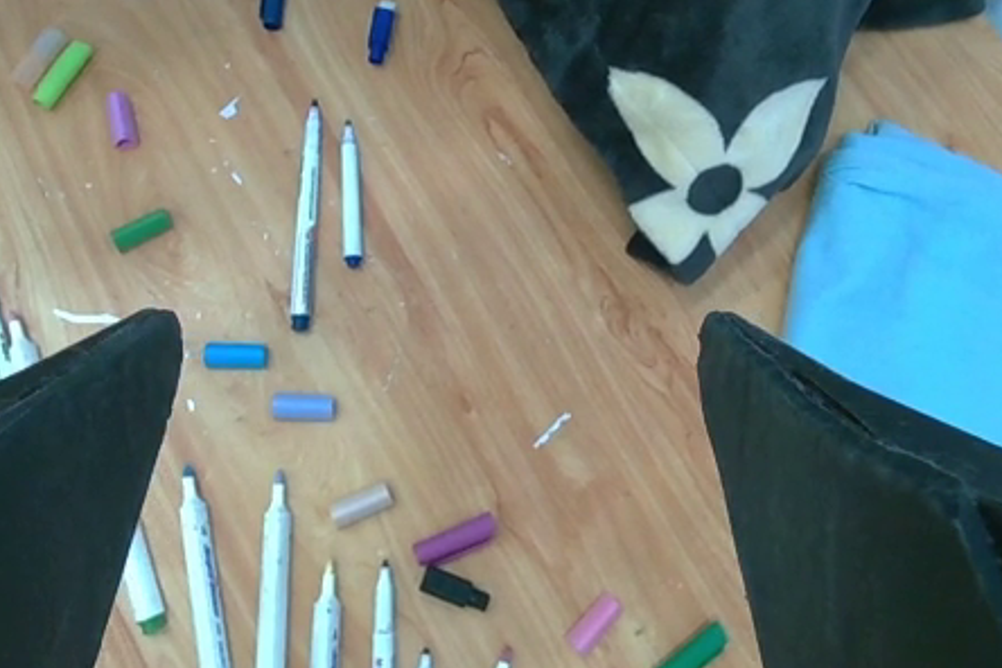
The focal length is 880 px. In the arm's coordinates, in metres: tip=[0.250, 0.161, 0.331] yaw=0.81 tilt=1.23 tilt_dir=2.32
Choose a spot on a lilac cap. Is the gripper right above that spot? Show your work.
Lilac cap: at (303, 405)
Spot straight below the gripper: (360, 478)
Offset right in the image ~ -0.030 m
Offset up in the image ~ 0.035 m
Image right, in the arm's axes = (cos(yaw), sin(yaw)) = (cos(0.81), sin(0.81)) = (0.689, 0.724)
Image up, in the arm's axes = (-sin(yaw), cos(yaw)) = (-0.724, 0.689)
Move = offset right * image right + offset up * image up = -0.030 * (0.689, 0.724) + 0.035 * (-0.724, 0.689) = (-0.046, 0.002) m
Goal = tip + move = (0.250, 0.161) + (-0.046, 0.002) = (0.204, 0.163) m
Length of the move = sqrt((-0.046)**2 + 0.002**2) = 0.046 m
Lined up (within 0.02 m)? 0.046 >= 0.02, so no
